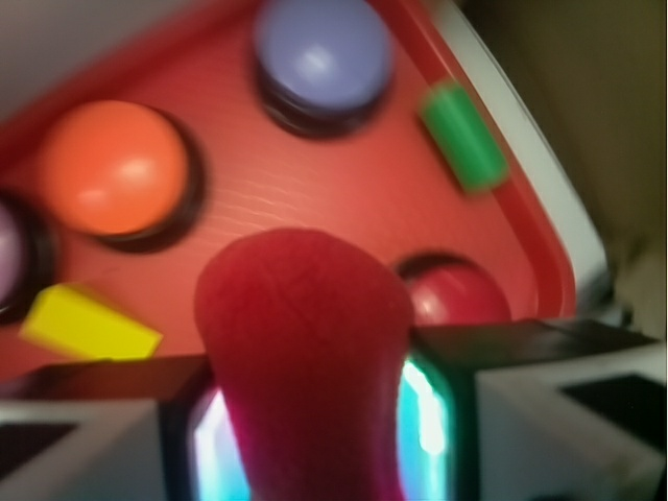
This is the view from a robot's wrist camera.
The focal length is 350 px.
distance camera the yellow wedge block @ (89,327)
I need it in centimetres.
Approx. 19.3 cm.

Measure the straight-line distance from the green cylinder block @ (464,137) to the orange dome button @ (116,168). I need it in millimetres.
Approx. 198 mm.

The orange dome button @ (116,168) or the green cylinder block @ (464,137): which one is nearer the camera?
The orange dome button.

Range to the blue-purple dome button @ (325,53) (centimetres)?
Approx. 18.7 cm.

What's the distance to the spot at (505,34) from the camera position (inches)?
Approx. 8.8 in.

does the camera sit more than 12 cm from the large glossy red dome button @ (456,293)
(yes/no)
Yes.

